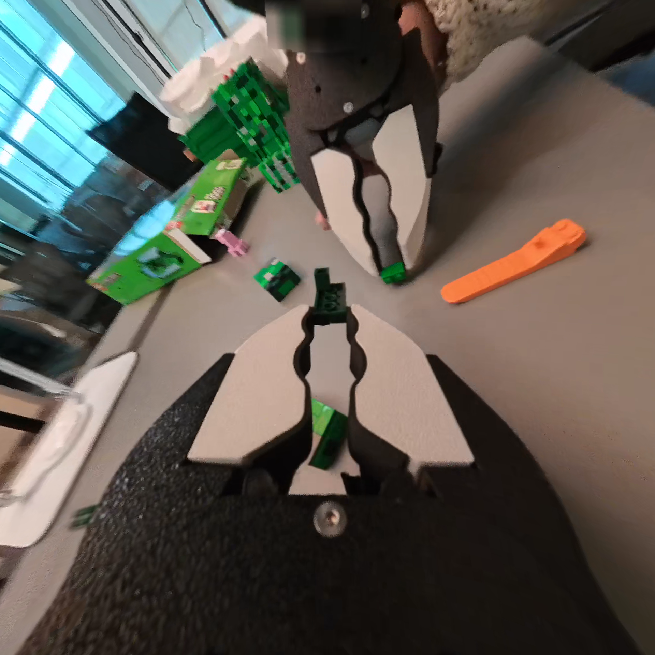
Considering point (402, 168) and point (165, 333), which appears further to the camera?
point (165, 333)

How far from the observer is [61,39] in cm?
314.5

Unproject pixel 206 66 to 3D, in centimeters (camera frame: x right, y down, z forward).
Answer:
(-21.0, -45.2, 47.7)

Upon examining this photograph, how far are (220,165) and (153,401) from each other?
43.7 centimetres

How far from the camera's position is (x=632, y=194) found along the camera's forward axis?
0.147 meters

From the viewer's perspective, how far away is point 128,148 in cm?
114.6

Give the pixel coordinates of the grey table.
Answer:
(496, 354)

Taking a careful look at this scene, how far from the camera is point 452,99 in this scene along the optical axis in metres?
0.309

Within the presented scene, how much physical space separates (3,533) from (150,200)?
12.651 feet

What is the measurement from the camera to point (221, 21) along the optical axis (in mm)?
2989

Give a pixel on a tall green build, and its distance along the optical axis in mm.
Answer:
(255, 117), 376 mm

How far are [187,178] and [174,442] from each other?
1336mm

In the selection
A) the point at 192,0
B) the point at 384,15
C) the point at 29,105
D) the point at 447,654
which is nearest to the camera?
the point at 447,654

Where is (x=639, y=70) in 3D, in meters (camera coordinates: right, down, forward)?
(0.251, -0.207, 0.221)

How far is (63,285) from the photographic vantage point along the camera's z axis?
2.506 metres

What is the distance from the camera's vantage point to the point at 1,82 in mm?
3512

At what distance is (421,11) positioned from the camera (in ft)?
0.594

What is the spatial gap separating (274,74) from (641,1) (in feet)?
1.597

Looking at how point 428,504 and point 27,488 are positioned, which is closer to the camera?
point 428,504

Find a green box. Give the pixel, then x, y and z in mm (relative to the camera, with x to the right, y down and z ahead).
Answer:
[159,248], at (-265, -125, 435)
